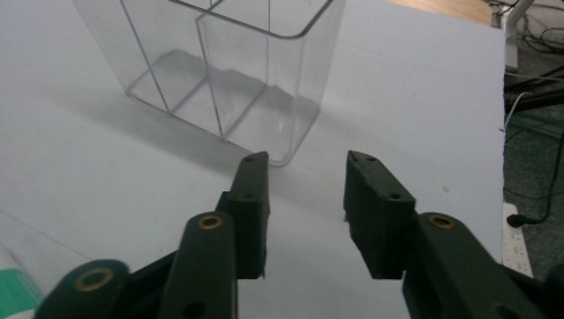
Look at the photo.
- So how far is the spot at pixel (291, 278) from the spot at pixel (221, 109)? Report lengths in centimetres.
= 9.3
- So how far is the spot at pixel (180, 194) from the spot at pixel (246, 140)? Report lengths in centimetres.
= 4.8
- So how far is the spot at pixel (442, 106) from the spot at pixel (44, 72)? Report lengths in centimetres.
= 28.7
